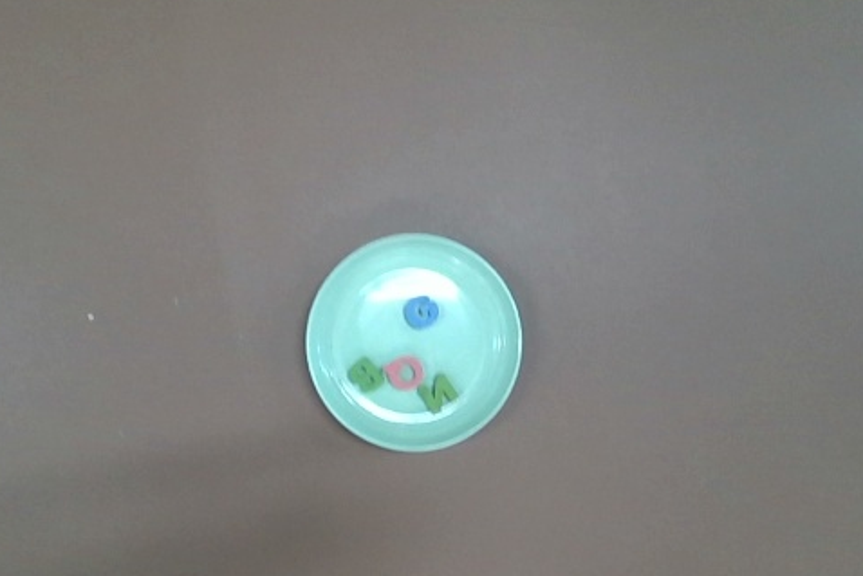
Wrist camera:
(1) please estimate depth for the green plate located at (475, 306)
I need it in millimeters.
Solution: 662
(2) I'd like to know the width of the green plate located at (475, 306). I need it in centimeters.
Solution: 20.1
